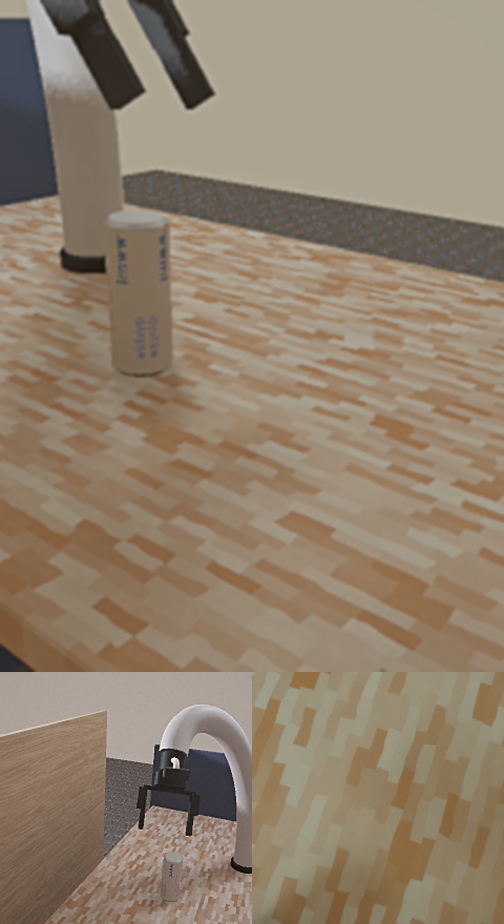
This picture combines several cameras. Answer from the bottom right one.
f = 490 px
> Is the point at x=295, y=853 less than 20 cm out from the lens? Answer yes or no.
No.
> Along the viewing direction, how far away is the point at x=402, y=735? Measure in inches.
About 15.5 in.
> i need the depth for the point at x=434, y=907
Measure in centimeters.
About 38.1 cm.
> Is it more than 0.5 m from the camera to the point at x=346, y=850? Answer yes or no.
No.
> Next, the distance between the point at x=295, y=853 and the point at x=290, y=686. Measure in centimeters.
About 13.4 cm.
